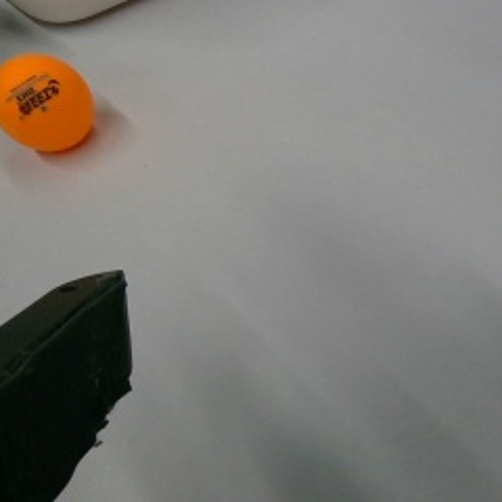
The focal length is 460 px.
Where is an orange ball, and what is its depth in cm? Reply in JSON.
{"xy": [38, 90], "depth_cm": 18.1}
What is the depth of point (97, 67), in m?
0.250
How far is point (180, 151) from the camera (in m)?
0.204
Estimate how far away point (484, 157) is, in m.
0.188
